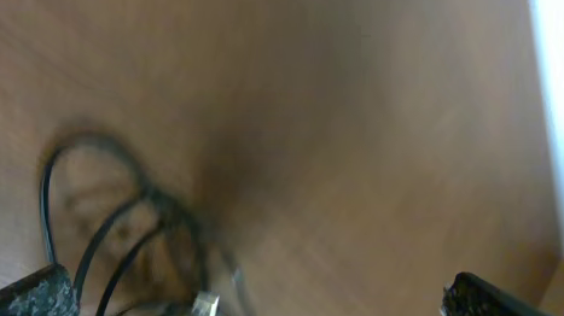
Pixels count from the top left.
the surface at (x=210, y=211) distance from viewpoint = 23.0 cm
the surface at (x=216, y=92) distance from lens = 21.3 cm
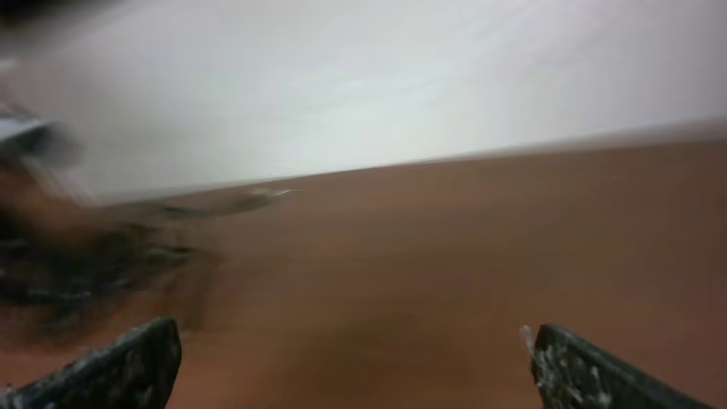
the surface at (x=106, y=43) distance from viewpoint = 68.8 cm
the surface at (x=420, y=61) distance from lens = 55.3 cm
